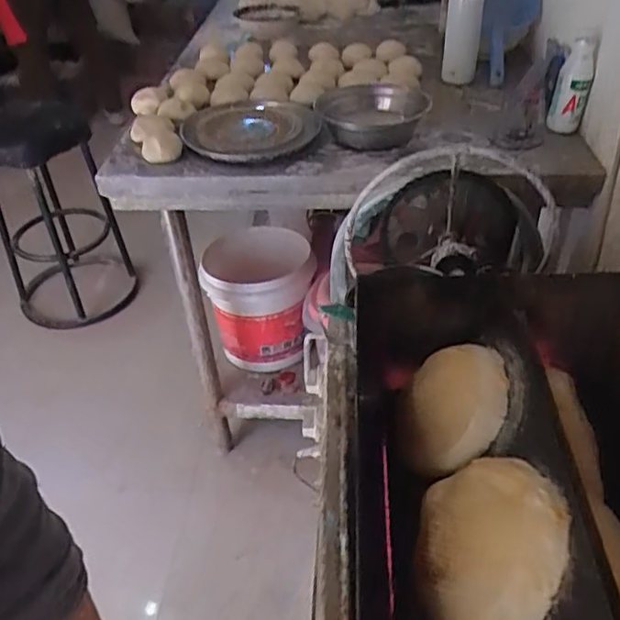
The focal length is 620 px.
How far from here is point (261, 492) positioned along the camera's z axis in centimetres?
139.3

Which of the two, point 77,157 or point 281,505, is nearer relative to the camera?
point 281,505

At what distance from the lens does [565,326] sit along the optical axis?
644mm

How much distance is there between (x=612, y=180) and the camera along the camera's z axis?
0.918m

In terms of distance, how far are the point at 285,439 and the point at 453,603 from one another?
107.3 cm

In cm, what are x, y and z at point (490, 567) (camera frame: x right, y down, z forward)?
(12.5, 17.8, 42.9)

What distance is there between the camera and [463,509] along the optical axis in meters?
0.470

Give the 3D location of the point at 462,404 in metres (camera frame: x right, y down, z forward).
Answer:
(0.135, 0.084, 0.546)

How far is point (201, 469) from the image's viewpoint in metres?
1.479

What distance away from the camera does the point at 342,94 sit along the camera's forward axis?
1032 millimetres

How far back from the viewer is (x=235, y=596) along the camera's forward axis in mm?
1264

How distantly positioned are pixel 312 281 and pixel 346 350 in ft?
1.848

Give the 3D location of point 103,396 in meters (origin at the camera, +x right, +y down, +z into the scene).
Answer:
(-0.571, 0.239, 1.708)

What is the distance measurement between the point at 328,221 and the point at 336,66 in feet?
1.265

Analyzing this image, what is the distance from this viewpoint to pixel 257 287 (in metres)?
1.252

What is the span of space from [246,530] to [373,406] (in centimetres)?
71.6

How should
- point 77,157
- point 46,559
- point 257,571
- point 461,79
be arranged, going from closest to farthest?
point 46,559, point 461,79, point 257,571, point 77,157

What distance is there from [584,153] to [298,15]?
72.4 centimetres

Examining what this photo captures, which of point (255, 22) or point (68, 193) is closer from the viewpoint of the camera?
point (255, 22)

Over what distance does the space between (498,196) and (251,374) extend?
2.362ft

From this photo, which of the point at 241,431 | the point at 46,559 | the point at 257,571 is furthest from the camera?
the point at 241,431

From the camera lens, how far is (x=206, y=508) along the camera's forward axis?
4.664 feet

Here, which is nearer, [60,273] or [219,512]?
[219,512]
